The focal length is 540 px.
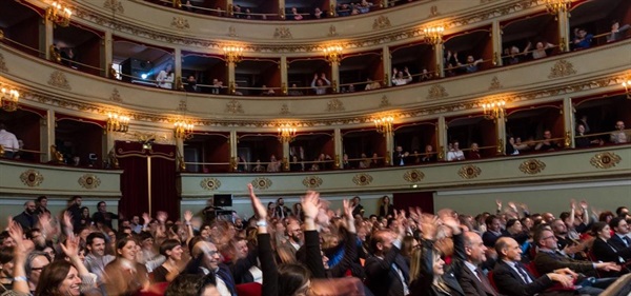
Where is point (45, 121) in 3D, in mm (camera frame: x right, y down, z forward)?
(-6404, -624, 12836)

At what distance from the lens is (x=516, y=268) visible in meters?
4.30

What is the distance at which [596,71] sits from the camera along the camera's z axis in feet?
43.5

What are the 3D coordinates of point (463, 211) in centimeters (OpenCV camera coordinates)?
(403, 172, 1476)

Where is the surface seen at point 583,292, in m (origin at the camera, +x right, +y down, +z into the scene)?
(2.09, 1.13, 4.23)

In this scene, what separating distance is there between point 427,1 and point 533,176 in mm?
6150

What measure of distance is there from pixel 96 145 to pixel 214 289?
45.0ft

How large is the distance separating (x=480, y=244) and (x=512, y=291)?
42 cm

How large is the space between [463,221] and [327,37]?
12218 millimetres

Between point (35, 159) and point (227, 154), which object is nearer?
point (35, 159)

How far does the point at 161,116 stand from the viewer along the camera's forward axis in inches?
621

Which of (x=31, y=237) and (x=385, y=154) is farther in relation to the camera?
(x=385, y=154)

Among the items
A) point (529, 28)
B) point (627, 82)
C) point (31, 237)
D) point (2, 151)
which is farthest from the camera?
point (529, 28)

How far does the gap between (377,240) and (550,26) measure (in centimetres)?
1359

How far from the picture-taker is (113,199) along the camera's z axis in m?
13.6

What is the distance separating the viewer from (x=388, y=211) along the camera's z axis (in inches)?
603

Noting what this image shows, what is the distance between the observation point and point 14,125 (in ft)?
44.5

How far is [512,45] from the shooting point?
16.7 metres

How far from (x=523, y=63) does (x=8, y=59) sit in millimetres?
12390

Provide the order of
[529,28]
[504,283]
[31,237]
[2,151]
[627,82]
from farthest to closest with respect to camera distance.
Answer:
1. [529,28]
2. [627,82]
3. [2,151]
4. [31,237]
5. [504,283]

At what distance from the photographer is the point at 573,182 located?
1307cm

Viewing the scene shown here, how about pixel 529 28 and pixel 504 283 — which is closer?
pixel 504 283

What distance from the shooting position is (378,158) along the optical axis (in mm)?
16750
